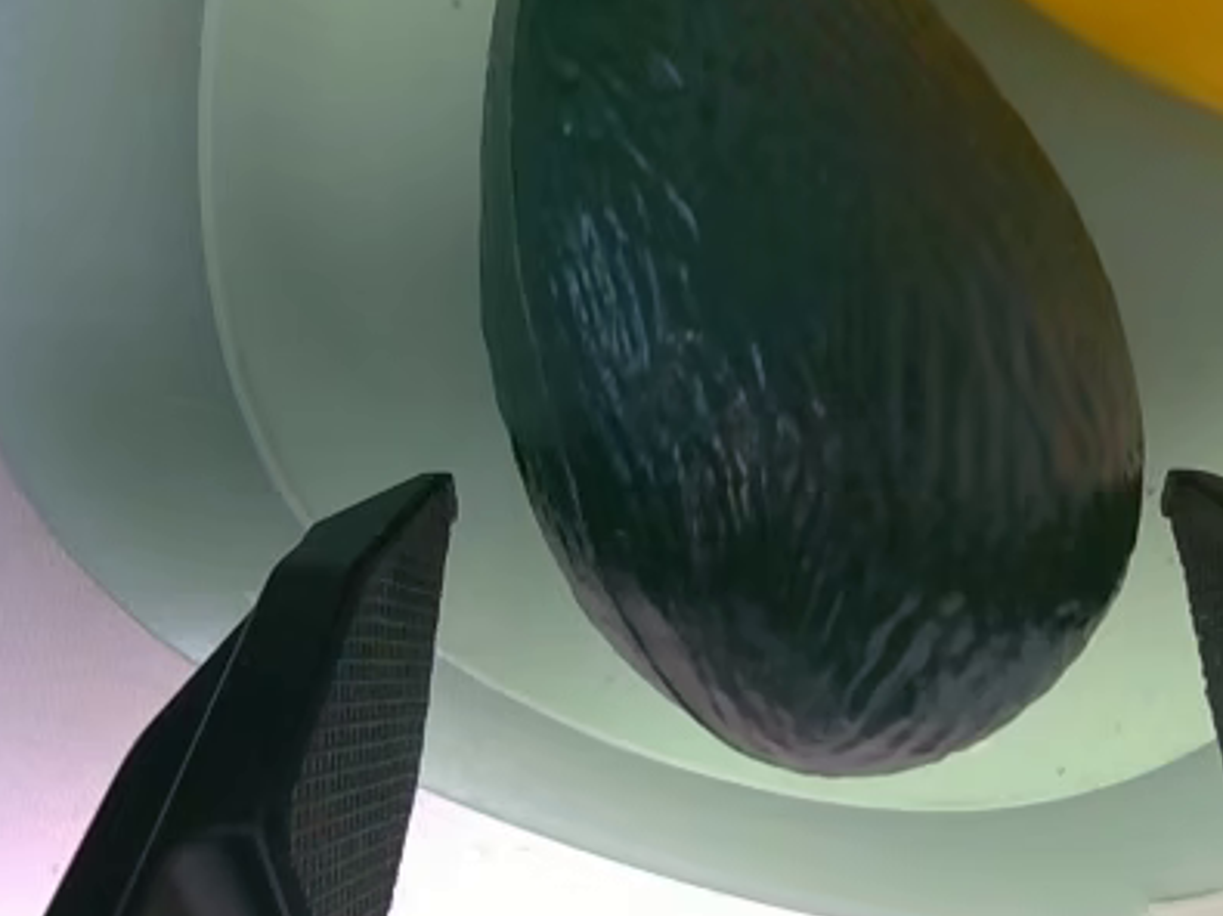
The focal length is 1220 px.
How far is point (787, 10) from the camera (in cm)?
10.2
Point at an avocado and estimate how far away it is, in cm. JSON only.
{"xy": [803, 261], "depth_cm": 9.7}
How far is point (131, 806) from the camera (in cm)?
8.0
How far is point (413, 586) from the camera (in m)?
0.11
